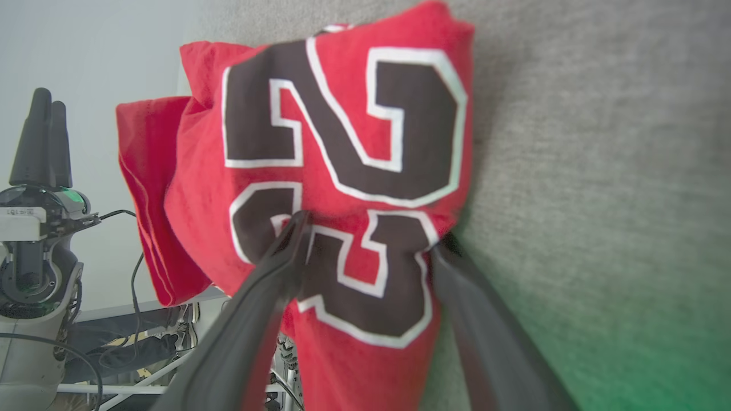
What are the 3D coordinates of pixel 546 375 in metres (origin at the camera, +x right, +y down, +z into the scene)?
(0.036, 0.034, 0.053)

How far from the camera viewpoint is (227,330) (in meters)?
0.06

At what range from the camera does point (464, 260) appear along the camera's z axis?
0.265 ft

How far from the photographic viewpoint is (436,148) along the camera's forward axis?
75 millimetres

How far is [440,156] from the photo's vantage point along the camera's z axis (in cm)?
7.6

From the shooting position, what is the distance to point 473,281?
7.2cm

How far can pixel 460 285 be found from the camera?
72mm

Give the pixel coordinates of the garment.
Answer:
[343,142]

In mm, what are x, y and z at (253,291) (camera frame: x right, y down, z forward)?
(-28, 23, 70)

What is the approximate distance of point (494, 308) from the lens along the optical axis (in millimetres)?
65

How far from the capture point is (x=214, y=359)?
5.5 cm
